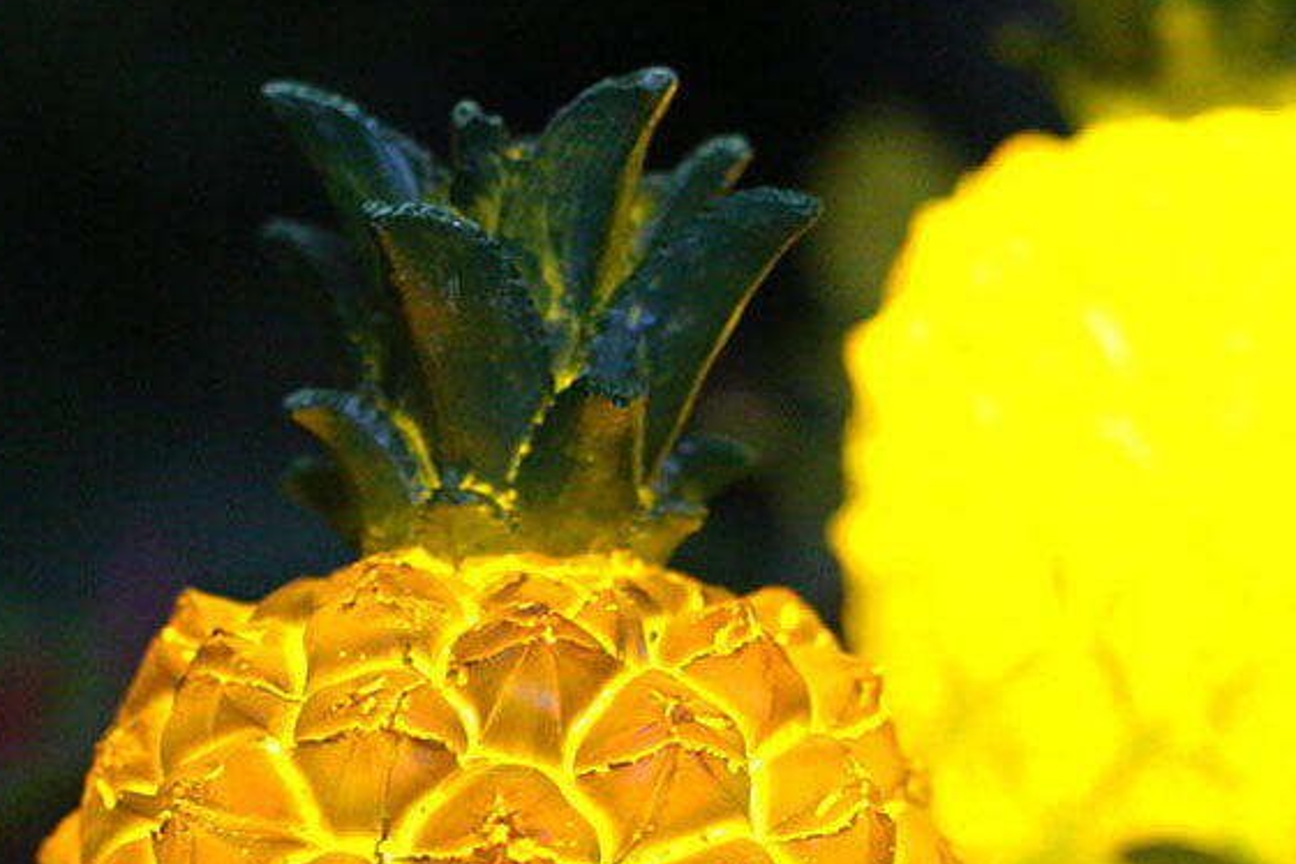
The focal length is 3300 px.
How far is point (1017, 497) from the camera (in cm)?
39.1
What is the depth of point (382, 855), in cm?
31.2
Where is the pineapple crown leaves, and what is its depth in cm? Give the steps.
Pixel: (523, 322)
Edge pixels: (319, 507), (731, 137)
Span in pixels = √((731 - 319)² + (507 - 137)²) = 554 px
Actual span ≈ 5.7 cm
Depth = focal length × actual span / span in pixels = 3300 × 5.7 / 554 = 34.0 cm
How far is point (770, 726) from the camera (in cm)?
32.5
